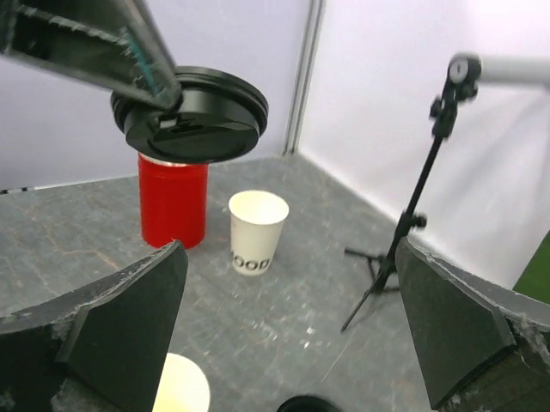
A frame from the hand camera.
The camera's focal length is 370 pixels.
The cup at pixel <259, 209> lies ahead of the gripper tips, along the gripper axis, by 27 centimeters.
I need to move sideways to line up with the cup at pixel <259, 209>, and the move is 5 centimeters left.
